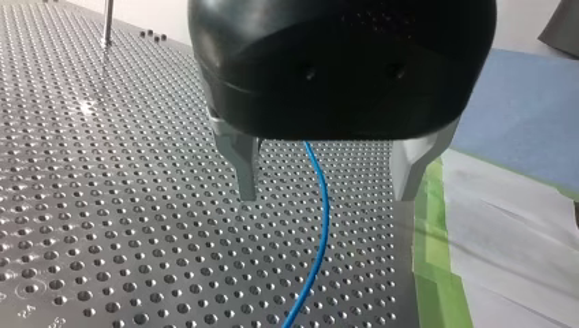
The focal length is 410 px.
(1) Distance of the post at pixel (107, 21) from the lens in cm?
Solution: 69.0cm.
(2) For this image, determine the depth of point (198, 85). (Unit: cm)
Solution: 66.6cm.
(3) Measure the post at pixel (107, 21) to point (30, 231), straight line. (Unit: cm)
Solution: 50.3cm.
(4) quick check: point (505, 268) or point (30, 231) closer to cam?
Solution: Point (30, 231).
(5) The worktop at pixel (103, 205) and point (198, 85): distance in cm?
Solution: 35.9cm.
